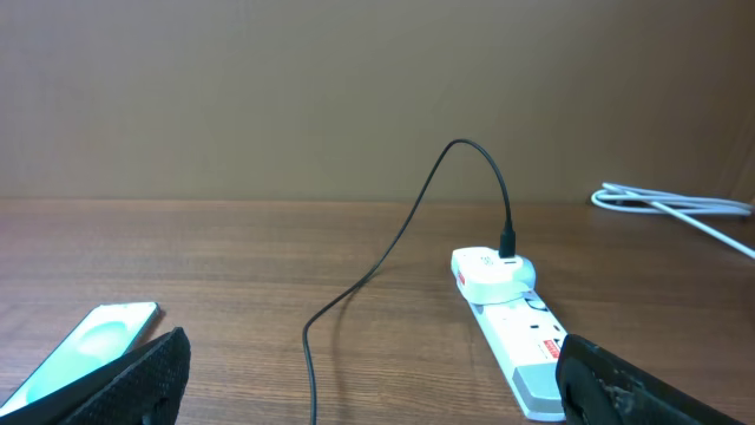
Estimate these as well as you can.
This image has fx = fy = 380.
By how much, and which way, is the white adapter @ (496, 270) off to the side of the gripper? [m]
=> 0.113 metres to the right
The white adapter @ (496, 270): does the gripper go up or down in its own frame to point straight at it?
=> down
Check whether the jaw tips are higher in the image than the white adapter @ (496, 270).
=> no
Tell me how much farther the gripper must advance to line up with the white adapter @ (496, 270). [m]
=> 0.232 metres
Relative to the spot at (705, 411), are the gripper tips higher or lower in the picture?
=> higher
